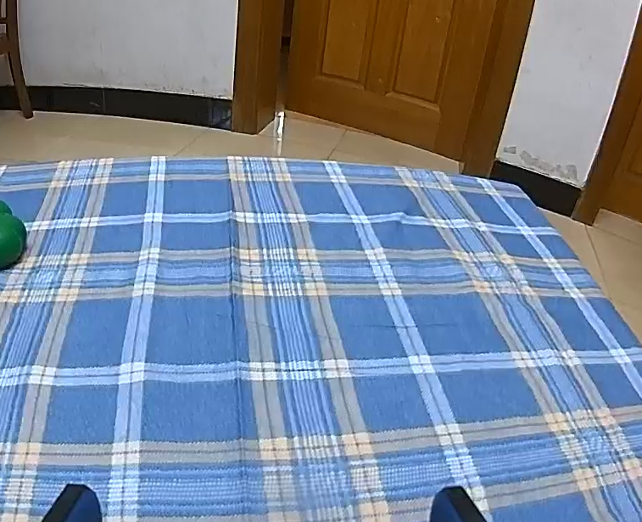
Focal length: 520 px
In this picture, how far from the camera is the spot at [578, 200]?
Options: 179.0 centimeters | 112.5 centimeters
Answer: 179.0 centimeters
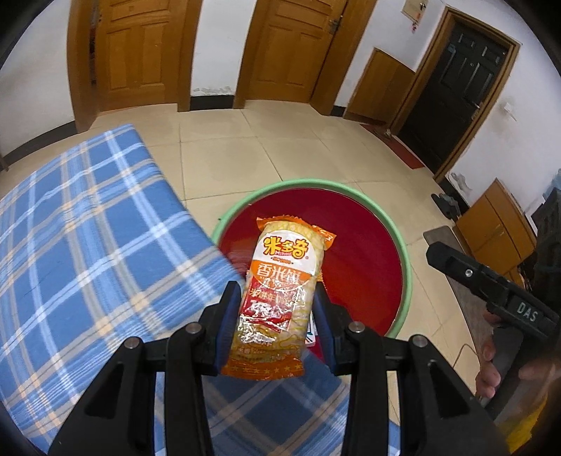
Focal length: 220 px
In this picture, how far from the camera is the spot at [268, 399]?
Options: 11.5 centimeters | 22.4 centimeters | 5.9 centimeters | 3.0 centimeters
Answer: 11.5 centimeters
